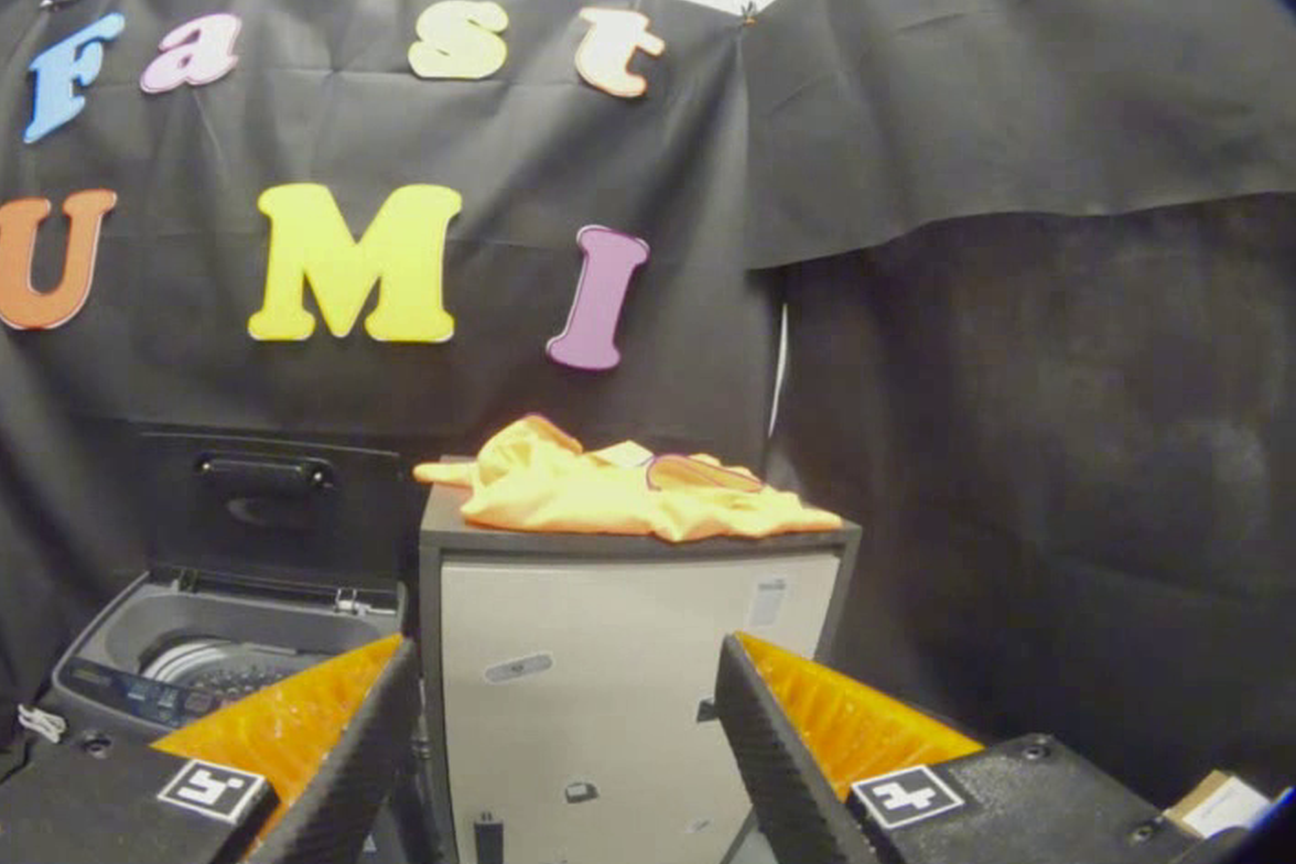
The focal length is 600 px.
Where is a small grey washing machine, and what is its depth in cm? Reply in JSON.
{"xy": [270, 588], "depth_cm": 69.9}
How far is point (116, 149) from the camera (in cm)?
77.5
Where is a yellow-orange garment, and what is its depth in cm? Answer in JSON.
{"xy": [546, 487], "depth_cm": 45.6}
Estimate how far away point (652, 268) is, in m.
1.090
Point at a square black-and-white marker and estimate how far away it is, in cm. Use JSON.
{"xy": [905, 795], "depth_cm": 6.7}
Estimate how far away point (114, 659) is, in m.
0.466
